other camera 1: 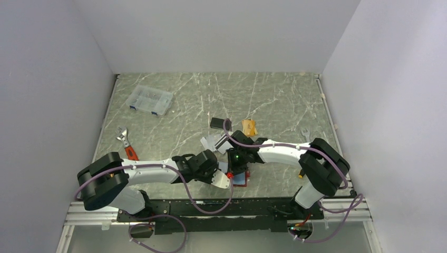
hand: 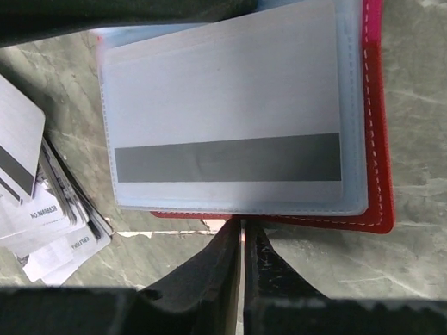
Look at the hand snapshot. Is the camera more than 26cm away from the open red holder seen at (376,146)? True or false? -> False
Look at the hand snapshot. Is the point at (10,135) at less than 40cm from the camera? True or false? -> True
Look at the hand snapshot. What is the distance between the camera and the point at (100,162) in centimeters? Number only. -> 17.9
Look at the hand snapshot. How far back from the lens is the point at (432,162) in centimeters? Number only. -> 10.9
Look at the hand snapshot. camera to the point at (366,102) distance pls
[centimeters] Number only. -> 10.2
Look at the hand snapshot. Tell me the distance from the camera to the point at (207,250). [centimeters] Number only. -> 10.4
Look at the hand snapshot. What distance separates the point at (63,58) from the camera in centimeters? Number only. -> 16.5
